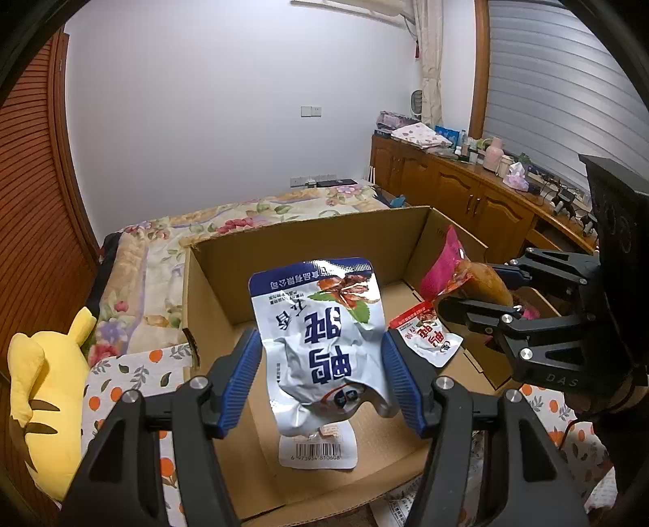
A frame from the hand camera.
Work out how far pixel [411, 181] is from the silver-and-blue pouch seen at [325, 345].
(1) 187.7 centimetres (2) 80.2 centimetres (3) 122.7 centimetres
1
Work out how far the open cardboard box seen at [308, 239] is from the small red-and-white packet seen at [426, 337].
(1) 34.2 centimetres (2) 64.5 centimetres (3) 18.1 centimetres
3
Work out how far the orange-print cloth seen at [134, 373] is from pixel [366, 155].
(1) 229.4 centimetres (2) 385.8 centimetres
1
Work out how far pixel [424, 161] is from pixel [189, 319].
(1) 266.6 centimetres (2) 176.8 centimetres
2
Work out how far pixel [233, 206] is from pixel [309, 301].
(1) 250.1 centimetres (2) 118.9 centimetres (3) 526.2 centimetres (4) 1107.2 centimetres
2
